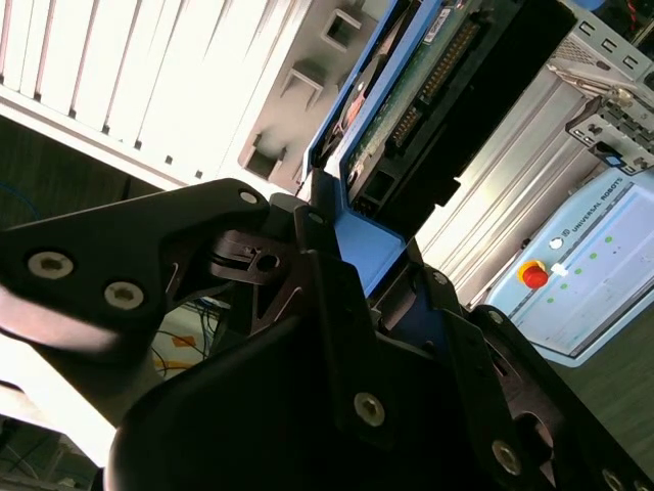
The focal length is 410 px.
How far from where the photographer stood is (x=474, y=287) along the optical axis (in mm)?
604

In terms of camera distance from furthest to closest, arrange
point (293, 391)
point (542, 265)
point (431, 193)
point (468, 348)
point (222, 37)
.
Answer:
point (542, 265)
point (222, 37)
point (431, 193)
point (468, 348)
point (293, 391)

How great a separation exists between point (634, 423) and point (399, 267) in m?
2.663

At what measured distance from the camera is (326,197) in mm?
139

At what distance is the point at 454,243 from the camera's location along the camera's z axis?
56.5cm

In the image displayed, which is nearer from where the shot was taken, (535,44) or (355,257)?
(535,44)

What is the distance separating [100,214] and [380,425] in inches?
2.68

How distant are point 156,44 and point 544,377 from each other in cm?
48.1

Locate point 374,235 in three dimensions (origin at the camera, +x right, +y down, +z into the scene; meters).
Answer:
(0.016, -0.002, 0.133)

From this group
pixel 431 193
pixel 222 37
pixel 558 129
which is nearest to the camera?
pixel 431 193

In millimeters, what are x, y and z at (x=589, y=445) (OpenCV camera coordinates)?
(58, 44, 88)

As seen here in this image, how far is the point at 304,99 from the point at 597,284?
0.474 m

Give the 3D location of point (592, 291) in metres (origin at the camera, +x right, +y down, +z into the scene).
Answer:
(0.377, 0.068, 0.567)

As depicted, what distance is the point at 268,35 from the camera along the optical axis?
431 millimetres

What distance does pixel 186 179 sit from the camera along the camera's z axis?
0.519m

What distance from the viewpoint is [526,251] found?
523 mm

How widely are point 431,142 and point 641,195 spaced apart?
20.05 inches

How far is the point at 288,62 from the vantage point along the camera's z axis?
1.442 ft

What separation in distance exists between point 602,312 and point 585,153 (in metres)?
0.251

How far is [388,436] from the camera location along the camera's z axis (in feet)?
0.214

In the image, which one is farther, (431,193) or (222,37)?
(222,37)

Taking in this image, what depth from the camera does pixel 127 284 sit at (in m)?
0.072

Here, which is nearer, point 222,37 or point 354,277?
point 354,277
